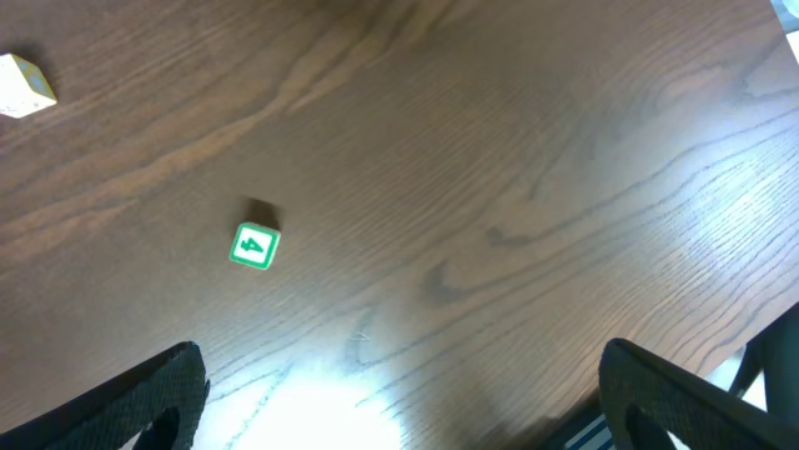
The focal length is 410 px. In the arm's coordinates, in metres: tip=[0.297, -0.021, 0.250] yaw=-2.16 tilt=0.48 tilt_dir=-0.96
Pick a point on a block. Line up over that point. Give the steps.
Block: pixel (26, 93)
Where the gripper would land: (341, 266)
Error right in the image ≈ -0.220 m
Error up in the image ≈ 0.125 m
Image right, in the arm's axes = (cos(yaw), sin(yaw)) = (cos(-2.16), sin(-2.16)) = (-0.556, -0.831)
Image up, in the arm's axes = (-sin(yaw), cos(yaw)) = (0.831, -0.556)
Move = error right × image right + error up × image up = -0.220 × (-0.556, -0.831) + 0.125 × (0.831, -0.556) = (0.226, 0.113) m
New position = tip + move = (0.297, -0.021) + (0.226, 0.113) = (0.523, 0.092) m
Length of the move = √(0.226² + 0.113²) = 0.253 m
Lined up before moving (within 0.02 m)? 0.253 ≥ 0.02, so no
